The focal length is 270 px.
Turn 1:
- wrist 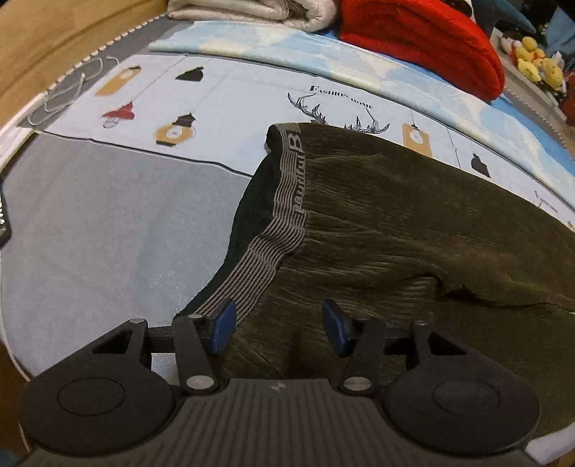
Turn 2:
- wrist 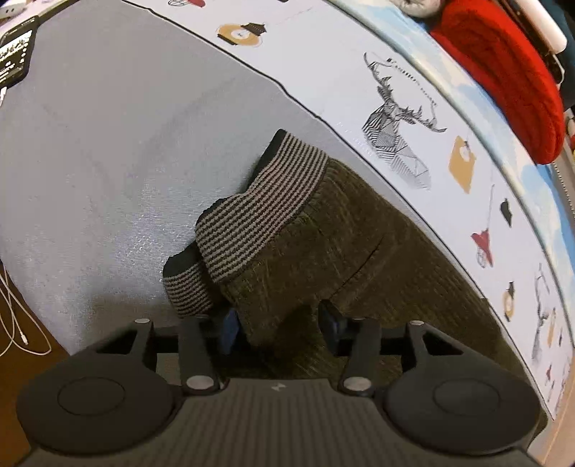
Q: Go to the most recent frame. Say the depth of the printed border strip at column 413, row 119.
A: 348 mm
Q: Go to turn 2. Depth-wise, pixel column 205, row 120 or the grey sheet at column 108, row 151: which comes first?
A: the grey sheet at column 108, row 151
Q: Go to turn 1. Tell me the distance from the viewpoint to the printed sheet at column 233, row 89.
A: 426 mm
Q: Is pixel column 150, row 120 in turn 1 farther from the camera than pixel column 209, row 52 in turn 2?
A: yep
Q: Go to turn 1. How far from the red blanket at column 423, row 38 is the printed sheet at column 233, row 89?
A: 590 mm
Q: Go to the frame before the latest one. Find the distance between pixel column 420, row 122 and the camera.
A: 460 mm
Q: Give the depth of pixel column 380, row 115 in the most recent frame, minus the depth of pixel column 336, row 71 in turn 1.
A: -167 mm
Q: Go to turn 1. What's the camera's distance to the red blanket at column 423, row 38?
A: 519 mm
